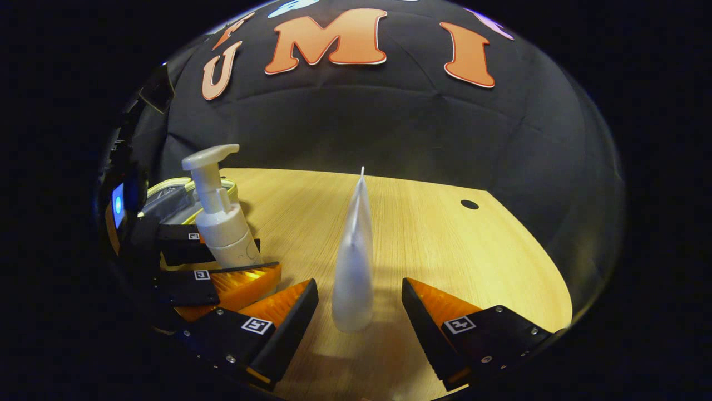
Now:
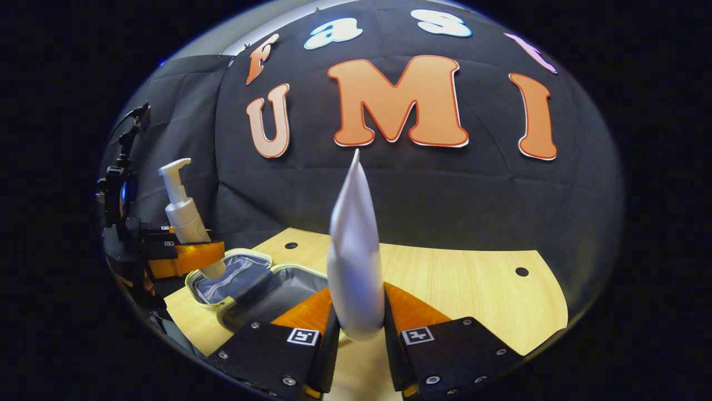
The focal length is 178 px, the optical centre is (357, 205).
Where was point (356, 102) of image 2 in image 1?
[289, 43]
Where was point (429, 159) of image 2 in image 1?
[348, 76]
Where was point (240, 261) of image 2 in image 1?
[167, 192]
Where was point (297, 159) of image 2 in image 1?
[232, 94]
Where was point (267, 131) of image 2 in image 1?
[214, 78]
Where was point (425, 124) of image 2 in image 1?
[345, 49]
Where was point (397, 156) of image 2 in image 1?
[317, 76]
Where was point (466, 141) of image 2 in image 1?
[383, 59]
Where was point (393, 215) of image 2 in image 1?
[312, 136]
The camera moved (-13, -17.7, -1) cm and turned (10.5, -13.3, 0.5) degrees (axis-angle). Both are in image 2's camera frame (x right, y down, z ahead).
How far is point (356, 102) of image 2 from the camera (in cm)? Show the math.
Same point in image 1: (289, 43)
Lens distortion: too large to triangulate
Estimated depth ≈ 42.3 cm
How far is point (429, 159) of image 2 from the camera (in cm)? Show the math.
Same point in image 1: (348, 76)
Lens distortion: too large to triangulate
Estimated depth ≈ 42.6 cm
